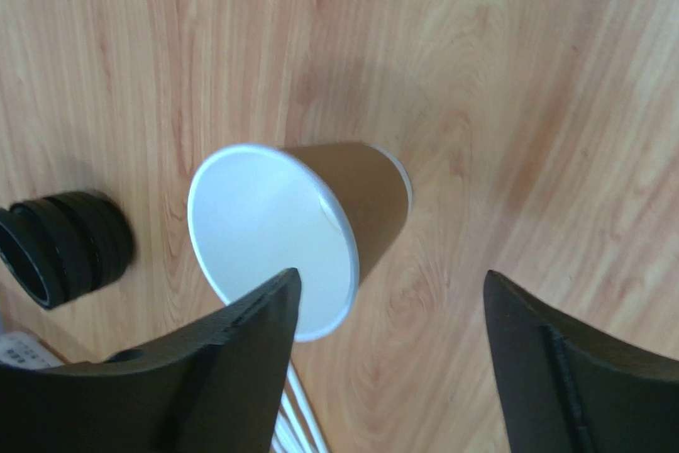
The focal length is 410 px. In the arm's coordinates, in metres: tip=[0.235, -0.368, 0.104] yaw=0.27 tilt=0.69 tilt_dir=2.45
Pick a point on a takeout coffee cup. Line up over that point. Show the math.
Takeout coffee cup: at (297, 236)
Going straight down, the gripper lands at: (465, 216)
Error right in the image ≈ -0.042 m
Error up in the image ≈ 0.011 m (measured parallel to the ground, though from here the point appears below the landing spot)
Image right, in the arm's axes = (cos(yaw), sin(yaw)) = (cos(0.27), sin(0.27)) = (0.964, 0.267)
Image up, in the arm's axes = (-sin(yaw), cos(yaw)) = (-0.267, 0.964)
Move = error right × image right + error up × image up = -0.042 × (0.964, 0.267) + 0.011 × (-0.267, 0.964) = (-0.043, -0.001) m
New position = tip + move = (0.235, -0.368) + (-0.043, -0.001) = (0.192, -0.369) m
Length of the move = √((-0.043)² + (-0.001)²) = 0.043 m
Lined up to begin with (within 0.02 m)? 0.043 ≥ 0.02, so no
